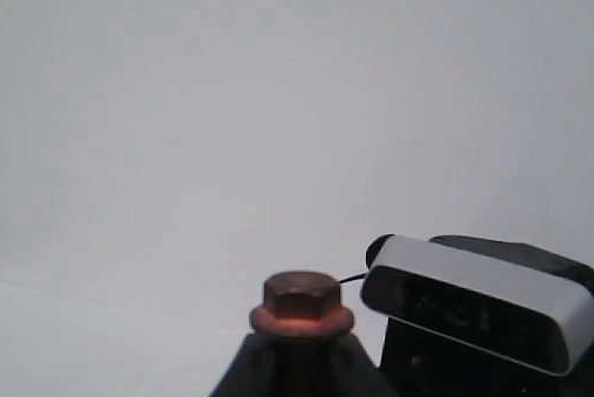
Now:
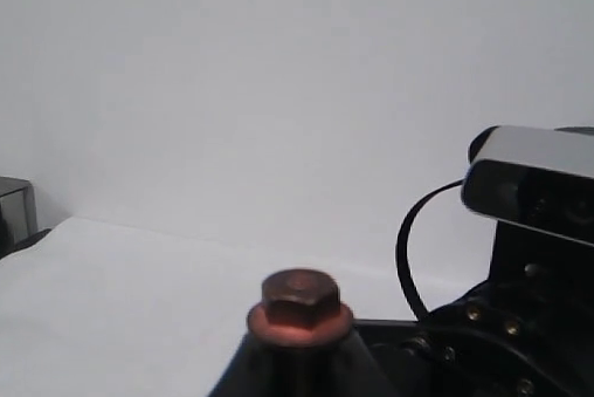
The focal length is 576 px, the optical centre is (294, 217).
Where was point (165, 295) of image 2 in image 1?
[66, 363]
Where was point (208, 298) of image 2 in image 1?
[112, 367]
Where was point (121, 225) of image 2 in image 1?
[24, 286]
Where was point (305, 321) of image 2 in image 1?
moved
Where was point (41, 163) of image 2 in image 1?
out of view
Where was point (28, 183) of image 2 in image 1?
out of view
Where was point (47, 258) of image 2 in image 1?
out of view
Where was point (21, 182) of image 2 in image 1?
out of view
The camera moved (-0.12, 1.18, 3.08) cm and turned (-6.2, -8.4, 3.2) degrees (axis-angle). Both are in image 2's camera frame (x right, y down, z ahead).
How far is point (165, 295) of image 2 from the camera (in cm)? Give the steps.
Same point in image 1: (66, 363)
Lens distortion: small
Without the rotation = (66, 363) rotated by (6.2, 8.4, -3.2) degrees = (169, 303)
Disparity in y = 303 - 295 = 8 px, too small to triangulate
Depth ≈ 58.9 cm
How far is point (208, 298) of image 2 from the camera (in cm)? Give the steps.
Same point in image 1: (112, 367)
Lens distortion: small
Without the rotation = (112, 367) rotated by (6.2, 8.4, -3.2) degrees = (211, 305)
Disparity in y = 305 - 298 = 7 px, too small to triangulate
Depth ≈ 58.9 cm
